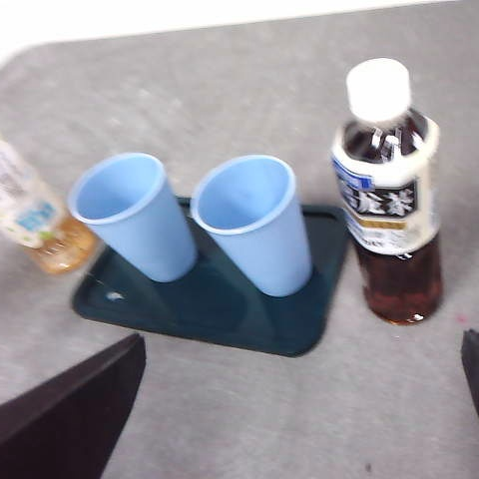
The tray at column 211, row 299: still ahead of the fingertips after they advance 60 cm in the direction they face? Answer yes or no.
No
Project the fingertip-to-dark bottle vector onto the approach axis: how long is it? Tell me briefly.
Around 13.6 cm to go.
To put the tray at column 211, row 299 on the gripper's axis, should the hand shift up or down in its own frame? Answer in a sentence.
You'd move down.
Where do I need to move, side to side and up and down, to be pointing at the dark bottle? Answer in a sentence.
Adjust 4.7 cm right and 0.7 cm up.
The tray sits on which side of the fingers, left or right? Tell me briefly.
The tray? left.
